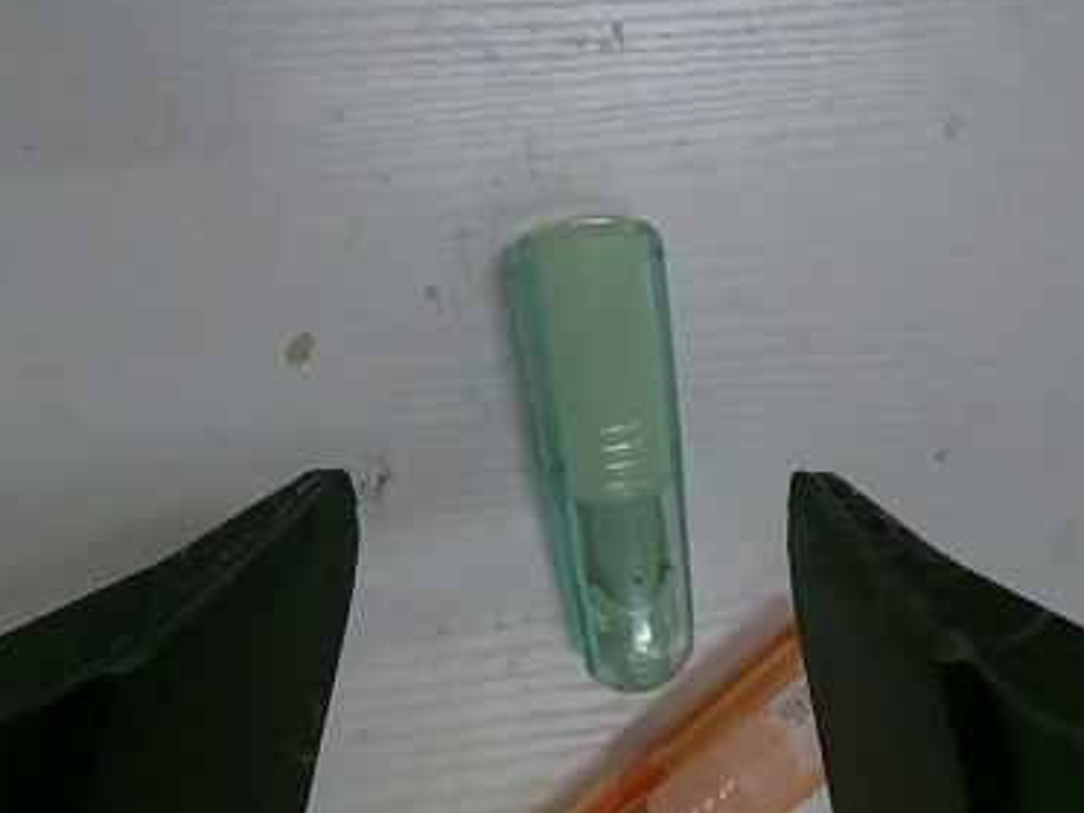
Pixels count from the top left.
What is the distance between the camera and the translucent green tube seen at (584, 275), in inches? Somewhere near 7.7 in.
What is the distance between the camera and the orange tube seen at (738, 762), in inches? Somewhere near 8.1 in.
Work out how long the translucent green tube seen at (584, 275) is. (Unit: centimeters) I'd guess 8.5 cm.
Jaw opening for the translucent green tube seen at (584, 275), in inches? Roughly 0.9 in.
